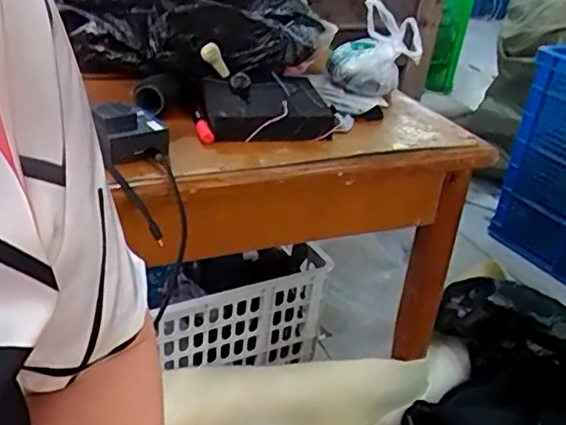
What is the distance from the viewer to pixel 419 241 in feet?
2.99

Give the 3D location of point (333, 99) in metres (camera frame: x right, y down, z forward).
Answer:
(0.076, -0.167, 0.912)

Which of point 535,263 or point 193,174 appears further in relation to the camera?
point 535,263

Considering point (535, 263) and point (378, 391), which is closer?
point (378, 391)

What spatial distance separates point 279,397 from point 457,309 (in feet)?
1.30

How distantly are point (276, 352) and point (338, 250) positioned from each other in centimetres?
37.2

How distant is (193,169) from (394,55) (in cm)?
38.0

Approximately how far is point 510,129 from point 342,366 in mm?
1182

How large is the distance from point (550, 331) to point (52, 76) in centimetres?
105.2

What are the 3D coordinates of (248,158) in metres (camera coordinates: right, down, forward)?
(-0.040, -0.062, 0.704)

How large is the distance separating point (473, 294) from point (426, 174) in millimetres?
498

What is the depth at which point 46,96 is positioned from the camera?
9.21 inches

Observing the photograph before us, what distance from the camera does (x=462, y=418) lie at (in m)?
0.94

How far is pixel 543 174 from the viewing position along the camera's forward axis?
1.53 meters

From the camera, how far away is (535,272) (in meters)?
1.57

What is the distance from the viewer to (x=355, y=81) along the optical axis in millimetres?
872

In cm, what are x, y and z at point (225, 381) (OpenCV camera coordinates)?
(-9.6, 28.2, 101.2)

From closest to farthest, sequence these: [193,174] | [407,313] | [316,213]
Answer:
[193,174]
[316,213]
[407,313]

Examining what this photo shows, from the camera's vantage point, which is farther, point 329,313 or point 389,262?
point 389,262

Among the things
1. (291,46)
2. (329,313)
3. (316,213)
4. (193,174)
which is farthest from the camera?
(329,313)

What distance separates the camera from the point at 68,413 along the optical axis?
0.34m

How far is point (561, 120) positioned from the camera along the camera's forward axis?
148.8cm

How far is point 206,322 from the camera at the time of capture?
39.21 inches
